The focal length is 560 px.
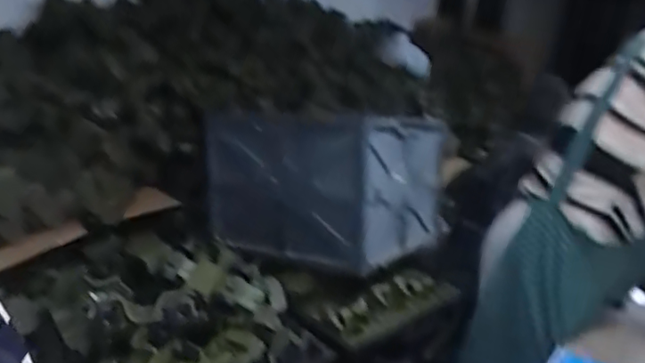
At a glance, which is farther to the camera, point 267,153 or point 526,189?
point 267,153

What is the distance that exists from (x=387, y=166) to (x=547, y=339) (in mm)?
471

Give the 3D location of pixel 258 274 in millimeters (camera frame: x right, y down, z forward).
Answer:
(-122, 179, 1076)

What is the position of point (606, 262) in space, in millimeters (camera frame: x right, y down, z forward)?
(529, 152, 1045)

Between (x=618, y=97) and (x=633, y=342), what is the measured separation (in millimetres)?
472

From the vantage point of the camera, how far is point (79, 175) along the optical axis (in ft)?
4.207

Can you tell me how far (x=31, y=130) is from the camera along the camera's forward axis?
1294 millimetres

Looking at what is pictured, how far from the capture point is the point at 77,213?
1.246m

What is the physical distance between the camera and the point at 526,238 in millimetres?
1109

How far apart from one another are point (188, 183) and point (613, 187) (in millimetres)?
971

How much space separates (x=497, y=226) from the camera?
3.770 ft

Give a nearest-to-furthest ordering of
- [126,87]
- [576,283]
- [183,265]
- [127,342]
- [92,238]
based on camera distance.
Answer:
[127,342]
[183,265]
[576,283]
[92,238]
[126,87]

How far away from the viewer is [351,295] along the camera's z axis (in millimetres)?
1224

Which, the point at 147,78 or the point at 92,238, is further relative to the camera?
the point at 147,78

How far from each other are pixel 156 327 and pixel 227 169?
20.68 inches

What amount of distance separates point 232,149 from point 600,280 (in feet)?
2.706

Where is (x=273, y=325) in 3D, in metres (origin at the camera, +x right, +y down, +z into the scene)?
(-0.087, 0.259, 1.008)

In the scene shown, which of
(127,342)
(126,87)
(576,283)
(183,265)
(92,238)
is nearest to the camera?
(127,342)

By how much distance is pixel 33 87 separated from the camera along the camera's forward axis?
52.29 inches

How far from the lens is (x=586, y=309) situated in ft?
3.529

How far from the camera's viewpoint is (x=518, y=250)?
1129 mm

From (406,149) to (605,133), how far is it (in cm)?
39.1

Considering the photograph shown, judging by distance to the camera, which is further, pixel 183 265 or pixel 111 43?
pixel 111 43
